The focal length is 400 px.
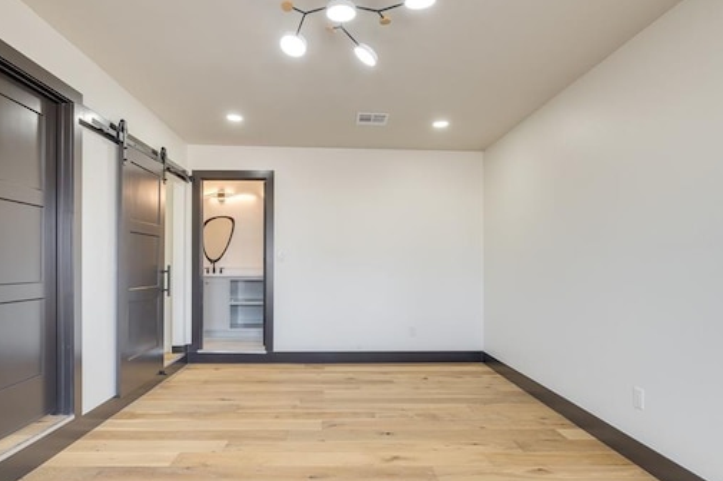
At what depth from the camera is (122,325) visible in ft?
9.78

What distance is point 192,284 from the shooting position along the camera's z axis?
462 cm

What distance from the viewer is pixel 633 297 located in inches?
99.6

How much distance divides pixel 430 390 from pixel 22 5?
4.04 meters

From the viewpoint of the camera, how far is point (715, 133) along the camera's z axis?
6.74ft

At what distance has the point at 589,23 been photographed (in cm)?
242

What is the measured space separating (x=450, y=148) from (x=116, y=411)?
4.29 meters

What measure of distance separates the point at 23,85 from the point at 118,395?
7.30 ft

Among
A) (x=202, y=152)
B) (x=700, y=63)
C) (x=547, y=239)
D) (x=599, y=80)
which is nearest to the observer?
(x=700, y=63)

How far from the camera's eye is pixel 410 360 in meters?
4.78

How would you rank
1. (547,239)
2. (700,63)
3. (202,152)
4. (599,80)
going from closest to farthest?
(700,63) → (599,80) → (547,239) → (202,152)

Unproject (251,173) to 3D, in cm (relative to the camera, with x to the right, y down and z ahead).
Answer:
(-133, -79, 471)

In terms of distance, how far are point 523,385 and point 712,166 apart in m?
2.50

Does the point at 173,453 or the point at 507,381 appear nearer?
the point at 173,453

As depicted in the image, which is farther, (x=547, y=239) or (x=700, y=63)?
(x=547, y=239)

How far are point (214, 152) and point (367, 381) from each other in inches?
124

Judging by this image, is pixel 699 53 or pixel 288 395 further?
pixel 288 395

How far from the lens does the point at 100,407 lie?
8.97 feet

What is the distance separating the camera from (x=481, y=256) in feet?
16.3

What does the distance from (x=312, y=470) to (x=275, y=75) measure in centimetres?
264

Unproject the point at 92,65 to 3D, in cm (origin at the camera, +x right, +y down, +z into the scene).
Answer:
(-189, -122, 271)

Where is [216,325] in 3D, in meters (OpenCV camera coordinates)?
(-2.16, 1.27, 5.75)

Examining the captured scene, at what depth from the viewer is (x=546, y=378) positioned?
11.4 feet
